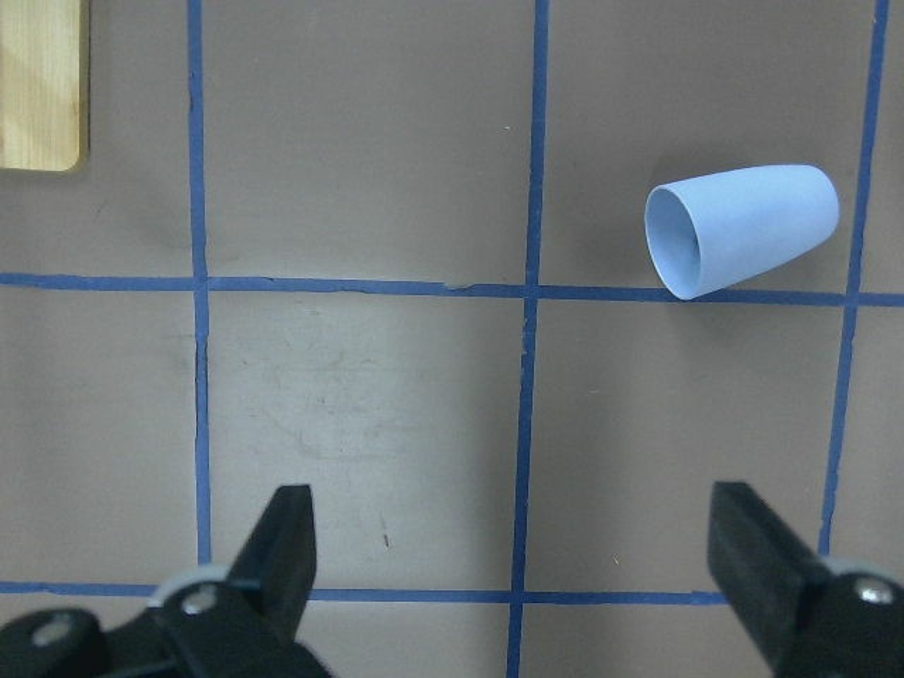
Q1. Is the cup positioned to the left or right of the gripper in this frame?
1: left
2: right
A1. 2

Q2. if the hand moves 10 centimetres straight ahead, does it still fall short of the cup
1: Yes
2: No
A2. 1

